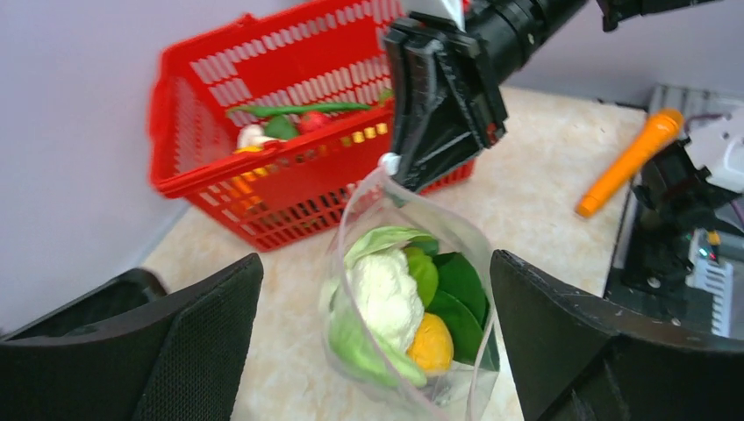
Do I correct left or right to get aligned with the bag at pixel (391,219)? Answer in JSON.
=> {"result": "right"}
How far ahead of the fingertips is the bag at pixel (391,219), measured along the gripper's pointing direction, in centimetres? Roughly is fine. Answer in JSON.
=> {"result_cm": 11}
